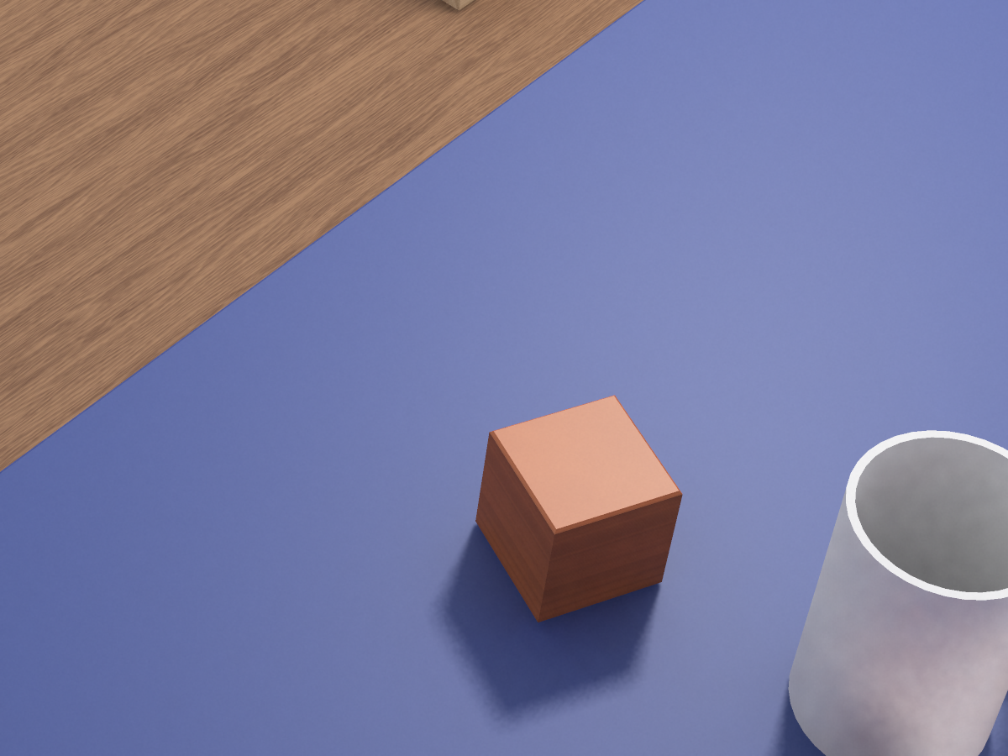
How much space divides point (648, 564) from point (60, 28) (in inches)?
65.42

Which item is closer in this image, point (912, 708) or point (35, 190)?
point (912, 708)

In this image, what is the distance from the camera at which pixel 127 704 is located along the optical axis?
87.3 centimetres

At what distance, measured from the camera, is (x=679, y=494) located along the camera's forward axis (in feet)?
2.95

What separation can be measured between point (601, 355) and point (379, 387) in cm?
8.7

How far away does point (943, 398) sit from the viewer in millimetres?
1011

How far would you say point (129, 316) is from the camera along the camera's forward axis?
7.302 ft

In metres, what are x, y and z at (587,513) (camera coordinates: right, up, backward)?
(0.028, -0.045, -0.886)

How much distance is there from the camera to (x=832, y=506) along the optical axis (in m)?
0.97

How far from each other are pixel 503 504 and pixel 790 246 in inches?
8.19

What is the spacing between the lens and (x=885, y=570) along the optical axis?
2.692 feet

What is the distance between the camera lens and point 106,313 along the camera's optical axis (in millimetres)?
2225

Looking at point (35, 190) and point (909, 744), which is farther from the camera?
point (35, 190)

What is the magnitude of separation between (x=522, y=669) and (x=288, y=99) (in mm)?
1588

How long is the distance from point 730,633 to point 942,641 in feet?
0.35

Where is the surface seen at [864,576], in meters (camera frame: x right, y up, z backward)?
(0.112, -0.062, -0.830)

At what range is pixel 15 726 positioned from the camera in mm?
862

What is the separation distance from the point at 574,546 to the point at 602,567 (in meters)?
0.02

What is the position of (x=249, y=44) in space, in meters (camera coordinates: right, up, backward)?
(-0.235, 0.309, -2.483)

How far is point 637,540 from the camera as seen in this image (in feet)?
2.97

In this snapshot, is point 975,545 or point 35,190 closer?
point 975,545
